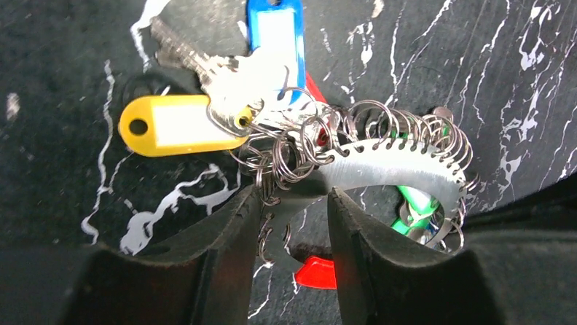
If you cut out the yellow key at pixel (167, 126) and the red segment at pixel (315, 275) and pasted them in a row reversing their left-to-right order, which would be leftmost, the red segment or the yellow key at pixel (167, 126)? The red segment.
If y grows downward from the top of the photo, does the yellow key at pixel (167, 126) have a bigger y than the red segment? No.
Which direction, left or right in the image, do you nudge the red segment to move it nearer the yellow key at pixel (167, 126)? Left.
To focus on the yellow key at pixel (167, 126) instead of the red segment, should a photographer set the lens farther or nearer? Nearer.
